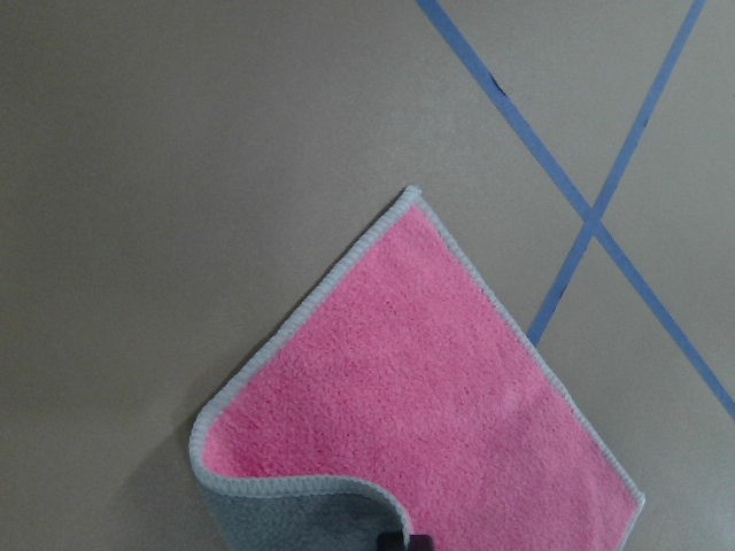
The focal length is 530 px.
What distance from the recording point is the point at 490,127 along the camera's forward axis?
26.5 cm

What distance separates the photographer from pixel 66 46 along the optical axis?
171 mm

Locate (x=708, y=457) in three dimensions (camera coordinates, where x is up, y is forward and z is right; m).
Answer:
(-0.125, 0.368, 0.236)

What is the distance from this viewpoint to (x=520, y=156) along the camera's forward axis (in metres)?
0.275

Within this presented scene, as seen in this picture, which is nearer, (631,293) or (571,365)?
(571,365)

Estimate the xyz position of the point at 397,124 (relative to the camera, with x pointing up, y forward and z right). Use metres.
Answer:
(0.068, 0.236, 0.014)

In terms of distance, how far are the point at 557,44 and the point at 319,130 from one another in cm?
15.9

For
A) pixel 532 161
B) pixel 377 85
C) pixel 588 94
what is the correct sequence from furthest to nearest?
pixel 588 94 → pixel 532 161 → pixel 377 85

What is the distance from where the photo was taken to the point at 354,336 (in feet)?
0.717

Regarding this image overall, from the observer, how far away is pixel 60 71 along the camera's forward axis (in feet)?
0.559

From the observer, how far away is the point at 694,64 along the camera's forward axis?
1.186 feet

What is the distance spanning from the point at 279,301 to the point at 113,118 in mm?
86

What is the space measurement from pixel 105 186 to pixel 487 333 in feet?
0.576

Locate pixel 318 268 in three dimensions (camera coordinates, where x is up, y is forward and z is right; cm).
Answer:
(0.4, 21.6, -2.0)

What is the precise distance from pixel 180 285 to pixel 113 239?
2.7 centimetres

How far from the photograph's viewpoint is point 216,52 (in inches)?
7.72

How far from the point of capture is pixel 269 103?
0.206 m

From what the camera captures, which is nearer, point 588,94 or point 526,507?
point 526,507

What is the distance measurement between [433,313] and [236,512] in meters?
0.114

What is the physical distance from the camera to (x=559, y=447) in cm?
28.4

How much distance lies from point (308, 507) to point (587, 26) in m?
0.292

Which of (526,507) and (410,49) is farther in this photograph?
(526,507)

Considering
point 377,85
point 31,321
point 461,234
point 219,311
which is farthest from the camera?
point 461,234
